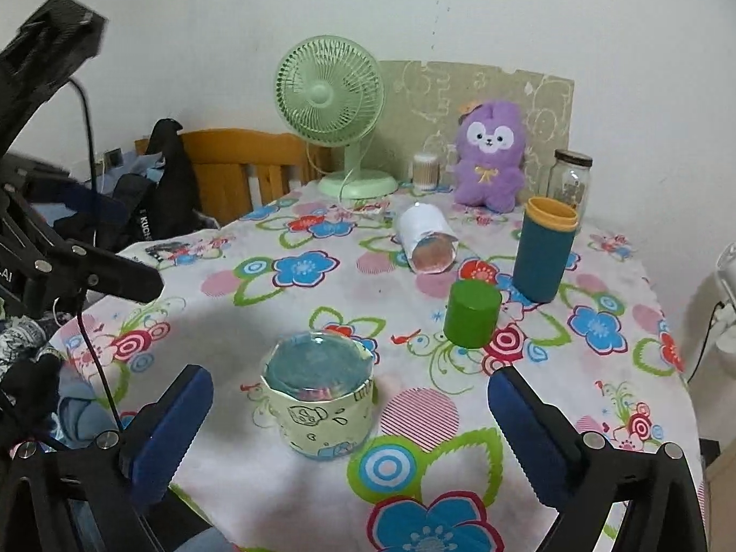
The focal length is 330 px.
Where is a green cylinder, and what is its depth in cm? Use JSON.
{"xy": [473, 301], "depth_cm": 28.0}
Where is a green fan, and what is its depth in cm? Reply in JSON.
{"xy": [329, 92], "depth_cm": 51.7}
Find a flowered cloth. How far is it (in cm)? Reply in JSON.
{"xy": [431, 513], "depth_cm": 16.5}
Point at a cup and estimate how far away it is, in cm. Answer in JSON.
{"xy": [548, 233], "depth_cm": 30.0}
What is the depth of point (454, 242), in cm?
39.0
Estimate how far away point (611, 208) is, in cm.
53.9
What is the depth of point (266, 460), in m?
0.203
